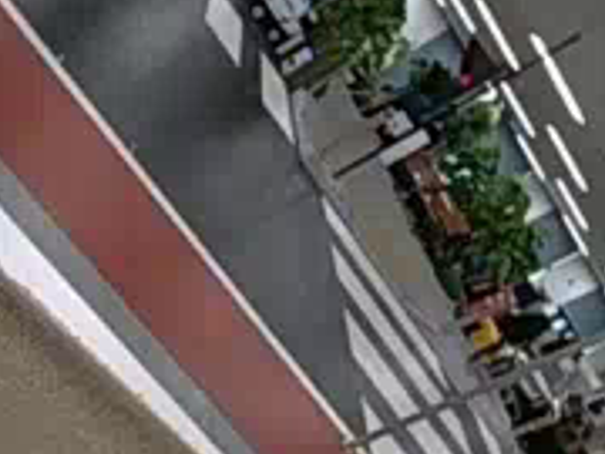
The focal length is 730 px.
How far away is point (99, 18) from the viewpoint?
3.855 m

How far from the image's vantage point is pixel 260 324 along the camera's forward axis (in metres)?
3.596

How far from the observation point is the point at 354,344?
16.219 feet

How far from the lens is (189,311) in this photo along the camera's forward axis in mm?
2913

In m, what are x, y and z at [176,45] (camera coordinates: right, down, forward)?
(-0.887, -1.275, 5.000)

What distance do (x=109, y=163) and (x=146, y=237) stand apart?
0.355m

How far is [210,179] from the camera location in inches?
160.96

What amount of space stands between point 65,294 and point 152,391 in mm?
120

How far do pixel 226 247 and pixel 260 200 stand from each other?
3.590 ft

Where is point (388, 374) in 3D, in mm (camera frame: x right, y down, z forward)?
(567, 1034, 5350)

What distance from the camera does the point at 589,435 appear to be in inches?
283.56

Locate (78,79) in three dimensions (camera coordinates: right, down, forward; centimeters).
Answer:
(-100.7, -66.8, 314.9)

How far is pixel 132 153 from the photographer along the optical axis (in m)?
3.265

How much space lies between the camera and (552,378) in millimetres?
7396

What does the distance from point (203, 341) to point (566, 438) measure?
5.337 meters

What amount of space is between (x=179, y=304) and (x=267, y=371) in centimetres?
66.5

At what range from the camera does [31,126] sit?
2.509m
